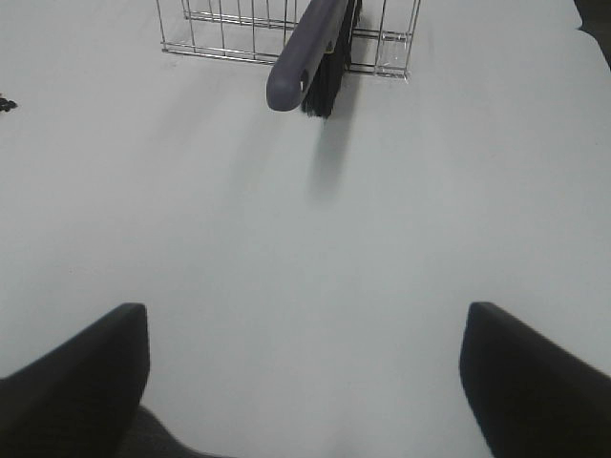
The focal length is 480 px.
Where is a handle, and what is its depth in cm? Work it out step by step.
Location: (315, 33)
Endpoints: (288, 42), (320, 60)
Size in pixels = √((320 - 288)² + (60 - 42)²) = 37 px
Physical size ≈ 2.9 cm
Depth = focal length · physical size / size in pixels = 480 · 2.9 / 37 = 37.6 cm
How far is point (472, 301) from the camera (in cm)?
38.2
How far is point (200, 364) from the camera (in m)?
0.34
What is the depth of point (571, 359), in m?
0.09
